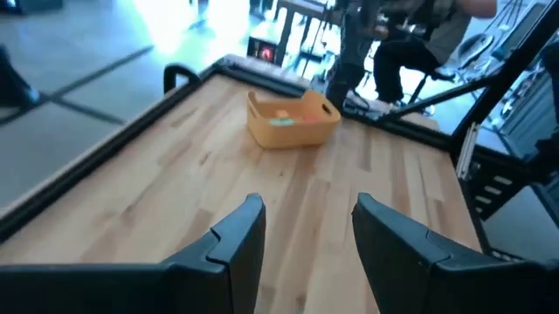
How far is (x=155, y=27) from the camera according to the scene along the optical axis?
330.3 cm

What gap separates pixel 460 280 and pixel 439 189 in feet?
2.25

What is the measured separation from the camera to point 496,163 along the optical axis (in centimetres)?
77.5

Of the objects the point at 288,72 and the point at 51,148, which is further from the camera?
the point at 51,148

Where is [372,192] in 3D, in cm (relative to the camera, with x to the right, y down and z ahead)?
(19.0, 6.8, 59.5)

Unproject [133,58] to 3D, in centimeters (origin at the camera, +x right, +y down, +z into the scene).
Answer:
(-142.4, -97.5, 268.1)

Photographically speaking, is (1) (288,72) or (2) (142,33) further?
(2) (142,33)

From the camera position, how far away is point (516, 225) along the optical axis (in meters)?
1.89

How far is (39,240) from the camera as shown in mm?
385

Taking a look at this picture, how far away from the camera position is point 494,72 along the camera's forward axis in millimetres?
716

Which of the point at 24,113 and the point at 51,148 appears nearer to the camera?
the point at 51,148

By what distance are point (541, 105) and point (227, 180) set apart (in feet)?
11.05

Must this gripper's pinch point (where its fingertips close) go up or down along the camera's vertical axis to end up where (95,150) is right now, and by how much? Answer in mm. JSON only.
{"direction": "up", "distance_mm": 36}

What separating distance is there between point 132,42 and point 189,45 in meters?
0.57

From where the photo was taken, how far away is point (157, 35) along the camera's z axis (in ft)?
10.33

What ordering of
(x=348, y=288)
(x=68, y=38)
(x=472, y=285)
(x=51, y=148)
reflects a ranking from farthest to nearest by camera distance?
(x=68, y=38) > (x=51, y=148) > (x=348, y=288) > (x=472, y=285)

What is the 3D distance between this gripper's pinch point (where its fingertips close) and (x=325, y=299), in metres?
0.35

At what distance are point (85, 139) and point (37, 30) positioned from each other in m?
1.78

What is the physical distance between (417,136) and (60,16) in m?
3.86

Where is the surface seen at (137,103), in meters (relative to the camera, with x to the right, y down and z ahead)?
(-1.127, -0.442, 2.192)

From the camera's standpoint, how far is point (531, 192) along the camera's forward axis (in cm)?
222.5

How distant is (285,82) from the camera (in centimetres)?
86.3

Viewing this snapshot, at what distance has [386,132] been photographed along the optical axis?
79.2 cm

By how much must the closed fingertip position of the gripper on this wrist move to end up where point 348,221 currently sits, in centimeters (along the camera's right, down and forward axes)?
(11.1, 9.6, 41.2)

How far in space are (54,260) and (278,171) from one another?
1.243 feet

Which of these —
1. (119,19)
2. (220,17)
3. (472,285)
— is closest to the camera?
(472,285)

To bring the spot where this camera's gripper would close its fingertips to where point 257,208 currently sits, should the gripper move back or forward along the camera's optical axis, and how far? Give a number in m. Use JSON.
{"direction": "back", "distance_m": 0.019}
